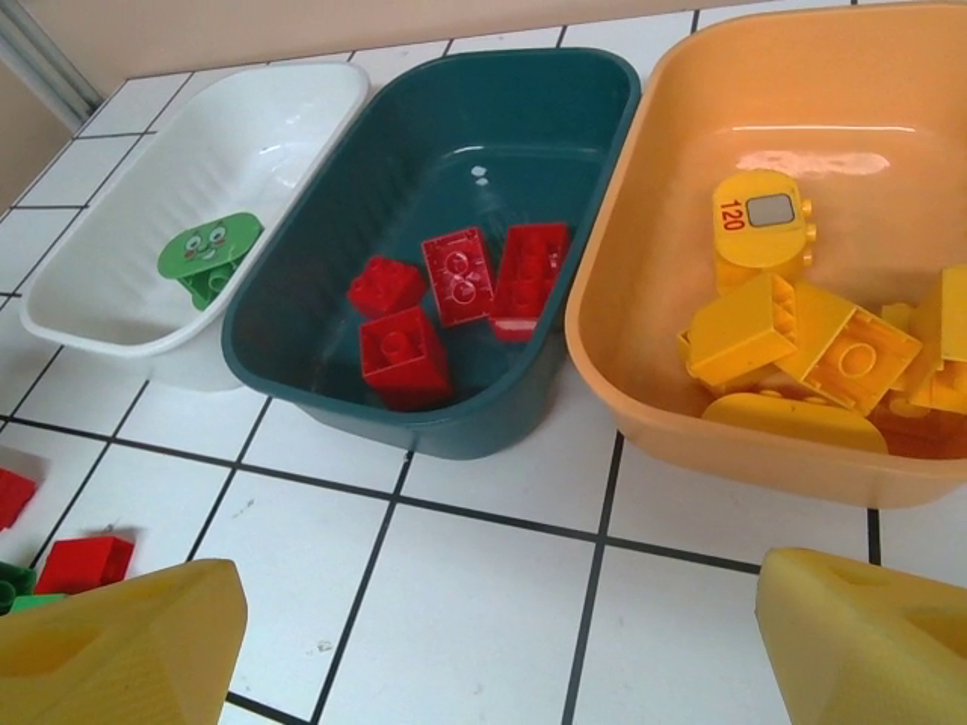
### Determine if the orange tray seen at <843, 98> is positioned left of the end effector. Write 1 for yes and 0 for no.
0

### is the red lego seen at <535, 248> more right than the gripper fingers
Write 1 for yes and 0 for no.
1

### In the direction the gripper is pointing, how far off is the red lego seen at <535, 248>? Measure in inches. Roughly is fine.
About 10 in.

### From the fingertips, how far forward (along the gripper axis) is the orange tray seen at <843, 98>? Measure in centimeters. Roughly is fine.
Looks like 28 cm.

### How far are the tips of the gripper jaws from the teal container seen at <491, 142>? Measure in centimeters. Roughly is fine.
Around 36 cm, I'd say.

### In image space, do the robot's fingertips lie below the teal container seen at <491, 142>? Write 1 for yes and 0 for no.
1.

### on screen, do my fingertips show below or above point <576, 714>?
In the frame, the fingertips are above point <576, 714>.

